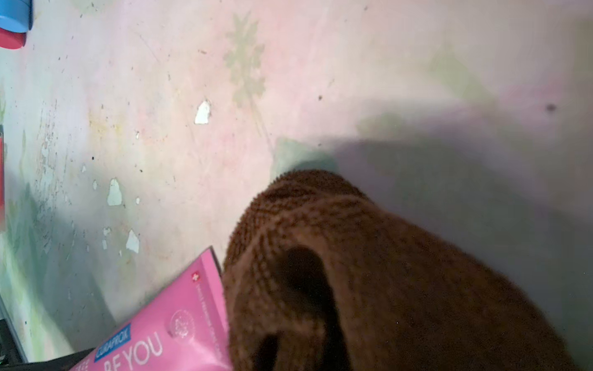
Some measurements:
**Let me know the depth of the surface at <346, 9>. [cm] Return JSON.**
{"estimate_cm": 8.7}

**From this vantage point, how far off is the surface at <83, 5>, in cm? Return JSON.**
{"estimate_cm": 19.0}

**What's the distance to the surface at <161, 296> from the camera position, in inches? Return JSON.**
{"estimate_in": 5.3}

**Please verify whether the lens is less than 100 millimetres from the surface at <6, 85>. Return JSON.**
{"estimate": false}

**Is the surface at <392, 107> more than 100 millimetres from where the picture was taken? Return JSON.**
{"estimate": false}

